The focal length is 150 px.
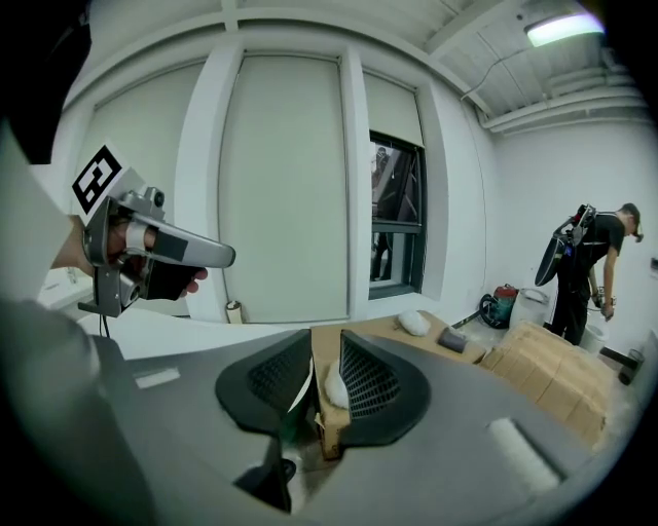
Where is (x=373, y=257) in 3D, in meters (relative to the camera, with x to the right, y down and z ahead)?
(0.457, -0.006, 1.542)

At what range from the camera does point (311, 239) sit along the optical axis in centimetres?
99.1

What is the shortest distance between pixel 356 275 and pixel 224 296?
0.842 metres

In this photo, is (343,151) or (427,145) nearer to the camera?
(343,151)

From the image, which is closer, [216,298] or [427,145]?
[216,298]

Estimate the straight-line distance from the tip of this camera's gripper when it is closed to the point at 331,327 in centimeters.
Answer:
74.9

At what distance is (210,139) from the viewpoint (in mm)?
606

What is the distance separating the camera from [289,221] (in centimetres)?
94.2

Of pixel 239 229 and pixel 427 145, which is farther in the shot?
pixel 427 145

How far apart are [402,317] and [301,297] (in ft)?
2.111

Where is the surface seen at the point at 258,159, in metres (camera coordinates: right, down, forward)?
(-0.445, -0.624, 0.838)

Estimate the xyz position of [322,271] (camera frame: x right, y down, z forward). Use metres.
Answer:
(-0.044, 0.093, 1.041)

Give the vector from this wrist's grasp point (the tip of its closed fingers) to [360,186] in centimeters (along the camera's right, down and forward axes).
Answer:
(19.0, -46.8, 73.7)

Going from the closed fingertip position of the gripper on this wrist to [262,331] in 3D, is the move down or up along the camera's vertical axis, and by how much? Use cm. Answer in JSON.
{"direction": "down", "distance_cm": 35.8}

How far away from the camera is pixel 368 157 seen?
0.831 metres

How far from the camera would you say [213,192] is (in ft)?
2.432

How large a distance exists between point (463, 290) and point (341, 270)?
54.29 inches

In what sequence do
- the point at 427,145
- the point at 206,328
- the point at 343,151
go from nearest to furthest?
1. the point at 206,328
2. the point at 343,151
3. the point at 427,145

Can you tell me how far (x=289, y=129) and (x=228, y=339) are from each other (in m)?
1.340

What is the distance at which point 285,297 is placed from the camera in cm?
99.8

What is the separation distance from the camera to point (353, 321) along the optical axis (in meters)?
0.998

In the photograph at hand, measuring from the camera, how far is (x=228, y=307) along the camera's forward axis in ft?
2.750

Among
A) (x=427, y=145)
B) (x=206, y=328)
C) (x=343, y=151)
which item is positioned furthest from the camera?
(x=427, y=145)

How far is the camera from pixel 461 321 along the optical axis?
56.38 inches

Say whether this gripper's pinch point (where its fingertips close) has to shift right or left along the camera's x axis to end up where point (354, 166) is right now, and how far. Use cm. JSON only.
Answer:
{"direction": "right", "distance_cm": 16.0}

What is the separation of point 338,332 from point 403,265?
1226 millimetres

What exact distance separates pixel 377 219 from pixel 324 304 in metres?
0.863
